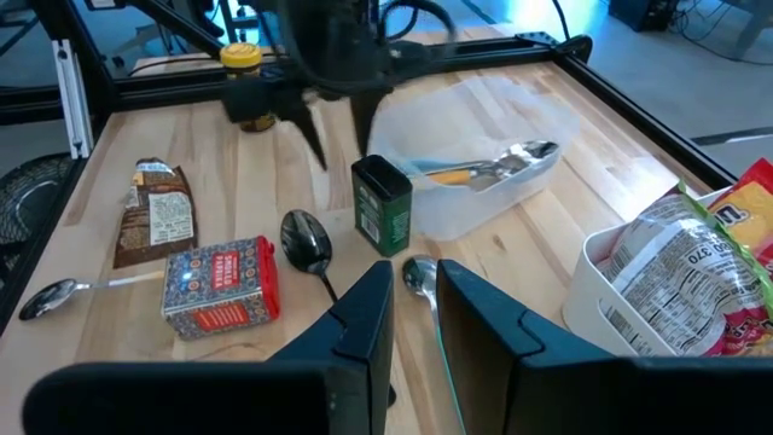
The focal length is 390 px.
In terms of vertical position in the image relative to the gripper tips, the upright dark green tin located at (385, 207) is further up.
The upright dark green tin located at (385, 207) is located 0.22 m from the end effector's fingertips.
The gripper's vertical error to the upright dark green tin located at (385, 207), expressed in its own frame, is 0.05 m down.
